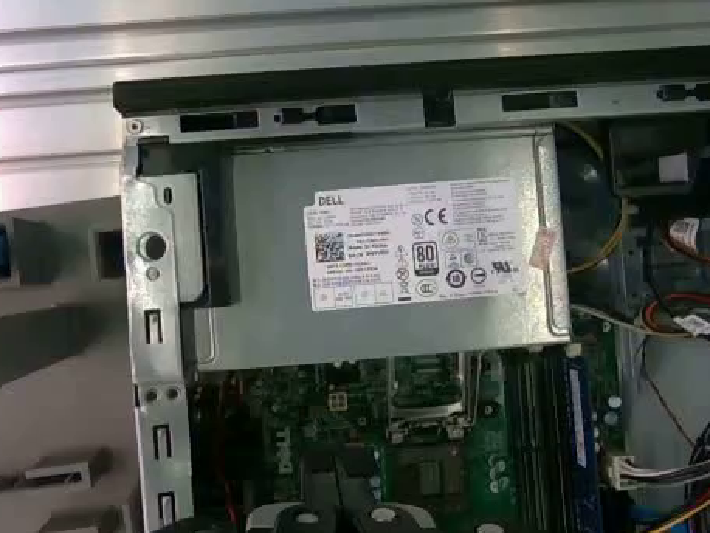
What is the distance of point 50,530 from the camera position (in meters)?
0.334

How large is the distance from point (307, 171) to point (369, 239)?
3.3 centimetres

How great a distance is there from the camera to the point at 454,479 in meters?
0.369

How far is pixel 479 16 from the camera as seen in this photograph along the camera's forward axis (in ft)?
1.289

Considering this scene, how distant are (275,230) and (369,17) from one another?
0.224m

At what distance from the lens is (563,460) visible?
369 millimetres

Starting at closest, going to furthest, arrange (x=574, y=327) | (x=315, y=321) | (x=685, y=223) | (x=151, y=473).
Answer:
(x=151, y=473) → (x=315, y=321) → (x=685, y=223) → (x=574, y=327)

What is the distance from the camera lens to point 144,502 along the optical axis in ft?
0.648

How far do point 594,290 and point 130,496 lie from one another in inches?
11.88

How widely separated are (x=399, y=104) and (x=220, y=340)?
103mm

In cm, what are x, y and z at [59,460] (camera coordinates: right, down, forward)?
(-17.1, 11.3, 34.4)

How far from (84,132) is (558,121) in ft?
0.910

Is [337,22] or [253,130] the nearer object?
[253,130]

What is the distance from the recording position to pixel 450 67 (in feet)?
0.697

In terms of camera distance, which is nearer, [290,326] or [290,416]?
[290,326]

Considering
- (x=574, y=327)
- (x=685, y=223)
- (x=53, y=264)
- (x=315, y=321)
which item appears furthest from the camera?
(x=574, y=327)

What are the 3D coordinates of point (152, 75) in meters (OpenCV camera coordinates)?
(-0.125, -0.119, 0.367)

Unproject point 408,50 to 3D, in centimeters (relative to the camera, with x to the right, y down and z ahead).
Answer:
(3.3, -13.7, 38.7)

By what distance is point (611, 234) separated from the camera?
14.20 inches

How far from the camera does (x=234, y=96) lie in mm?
205

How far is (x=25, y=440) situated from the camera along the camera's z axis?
35.0 centimetres

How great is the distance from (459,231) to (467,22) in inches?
8.74

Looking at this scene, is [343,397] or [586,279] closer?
[343,397]
